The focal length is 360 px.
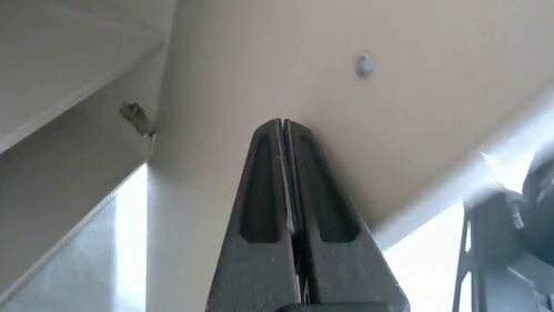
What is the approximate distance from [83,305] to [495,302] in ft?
1.967

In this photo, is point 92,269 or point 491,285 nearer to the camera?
point 491,285

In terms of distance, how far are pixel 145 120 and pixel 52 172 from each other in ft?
0.576

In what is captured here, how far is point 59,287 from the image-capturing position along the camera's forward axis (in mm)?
598

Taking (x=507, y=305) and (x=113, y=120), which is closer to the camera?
(x=507, y=305)

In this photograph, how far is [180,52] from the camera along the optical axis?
418mm

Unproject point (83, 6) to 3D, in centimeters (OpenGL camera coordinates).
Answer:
(-24.9, 19.3, -44.9)

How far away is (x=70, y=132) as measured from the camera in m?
0.618

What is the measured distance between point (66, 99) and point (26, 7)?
0.495ft

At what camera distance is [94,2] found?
45.8 centimetres

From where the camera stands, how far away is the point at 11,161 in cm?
55.4

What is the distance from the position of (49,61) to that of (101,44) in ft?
0.213

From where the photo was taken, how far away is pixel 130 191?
0.742 metres

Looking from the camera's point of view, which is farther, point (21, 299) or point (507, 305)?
point (21, 299)

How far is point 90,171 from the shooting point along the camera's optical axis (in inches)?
23.46

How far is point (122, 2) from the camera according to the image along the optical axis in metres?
0.460

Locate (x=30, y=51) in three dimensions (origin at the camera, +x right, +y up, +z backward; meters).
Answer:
(-0.271, 0.115, -0.379)

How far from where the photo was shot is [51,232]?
0.524 meters

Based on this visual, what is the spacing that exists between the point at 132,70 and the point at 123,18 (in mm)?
81

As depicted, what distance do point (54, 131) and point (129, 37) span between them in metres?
0.279

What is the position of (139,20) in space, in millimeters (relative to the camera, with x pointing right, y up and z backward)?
(-183, 180, -468)
